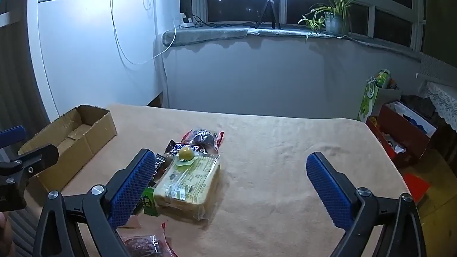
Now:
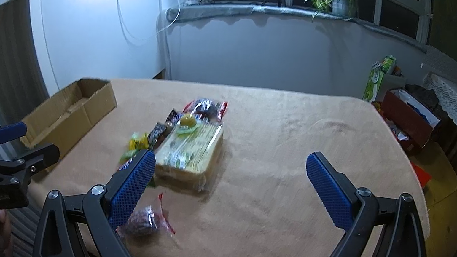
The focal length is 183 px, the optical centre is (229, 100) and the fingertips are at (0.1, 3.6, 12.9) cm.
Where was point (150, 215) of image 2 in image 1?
[155, 243]
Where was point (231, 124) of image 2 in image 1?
[227, 154]
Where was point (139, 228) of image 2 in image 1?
[145, 255]
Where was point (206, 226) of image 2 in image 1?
[206, 251]
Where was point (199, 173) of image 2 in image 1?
[198, 204]
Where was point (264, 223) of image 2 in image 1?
[260, 248]
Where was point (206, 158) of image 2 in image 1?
[204, 190]
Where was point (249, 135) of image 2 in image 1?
[245, 164]
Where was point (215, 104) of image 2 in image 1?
[212, 134]
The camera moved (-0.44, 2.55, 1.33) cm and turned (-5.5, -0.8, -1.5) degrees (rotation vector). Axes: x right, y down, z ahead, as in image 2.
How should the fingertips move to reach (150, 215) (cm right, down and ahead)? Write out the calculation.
In image 1: (155, 243)
Lens distortion: too large to triangulate
Estimated depth: about 16.4 cm
Right of the camera: about -9.0 cm
Down from the camera: about 13.1 cm
Offset = (right, down, depth) - fingertips = (-9.0, 13.1, 16.4) - (0.1, 3.6, 12.9) = (-9.1, 9.5, 3.5) cm
Is that point where the fingertips would close? no
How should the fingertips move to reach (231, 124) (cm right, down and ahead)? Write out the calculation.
In image 1: (227, 154)
Lens distortion: too large to triangulate
Estimated depth: about 33.6 cm
Right of the camera = (x - centre x) * depth / focal length = (231 - 229) * 33.6 / 183 = 0.4 cm
Down from the camera = (y - centre y) * depth / focal length = (124 - 100) * 33.6 / 183 = 4.4 cm
Offset = (right, down, depth) - fingertips = (0.4, 4.4, 33.6) - (0.1, 3.6, 12.9) = (0.3, 0.8, 20.7) cm
Is that point where the fingertips would close? no
